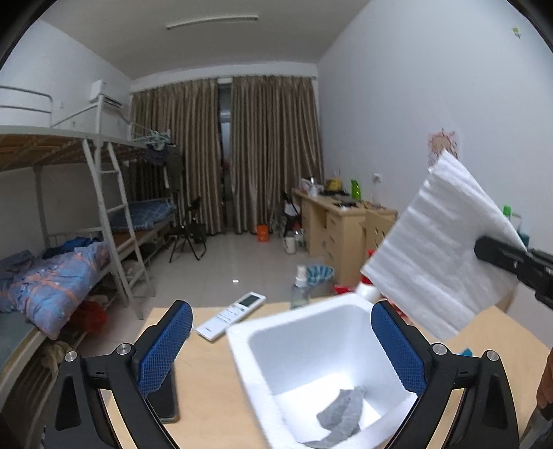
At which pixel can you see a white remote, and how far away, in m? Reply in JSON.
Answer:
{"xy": [232, 315], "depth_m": 0.444}

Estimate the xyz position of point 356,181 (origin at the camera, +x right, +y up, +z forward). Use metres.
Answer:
(0.934, 0.519, 2.450)

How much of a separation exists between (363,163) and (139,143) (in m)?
2.557

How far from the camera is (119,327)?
126.8cm

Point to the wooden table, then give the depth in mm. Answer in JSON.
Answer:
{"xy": [208, 411], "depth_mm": 224}

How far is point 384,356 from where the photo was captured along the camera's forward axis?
0.194m

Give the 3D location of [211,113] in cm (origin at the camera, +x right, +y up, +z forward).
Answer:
(-105.7, 183.6, 317.5)

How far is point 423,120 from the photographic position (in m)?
1.245

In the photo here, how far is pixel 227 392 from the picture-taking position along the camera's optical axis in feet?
0.871

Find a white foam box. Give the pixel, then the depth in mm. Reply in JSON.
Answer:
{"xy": [239, 342], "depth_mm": 190}

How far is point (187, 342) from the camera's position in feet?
1.228

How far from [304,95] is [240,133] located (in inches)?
50.80

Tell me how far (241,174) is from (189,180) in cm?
87.1

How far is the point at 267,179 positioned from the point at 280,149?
0.550 meters

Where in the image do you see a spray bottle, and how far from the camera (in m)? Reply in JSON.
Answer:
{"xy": [301, 289], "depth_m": 0.433}

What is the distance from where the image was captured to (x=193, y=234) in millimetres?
3056

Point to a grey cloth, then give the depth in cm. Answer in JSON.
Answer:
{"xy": [342, 413], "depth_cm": 18.4}

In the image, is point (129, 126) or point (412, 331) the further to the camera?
point (129, 126)

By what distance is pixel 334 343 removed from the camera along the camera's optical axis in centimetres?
25.0

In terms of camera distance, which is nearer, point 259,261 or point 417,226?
point 417,226

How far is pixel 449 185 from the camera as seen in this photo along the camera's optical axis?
11.8 centimetres

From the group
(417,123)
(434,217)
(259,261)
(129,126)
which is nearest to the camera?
(434,217)
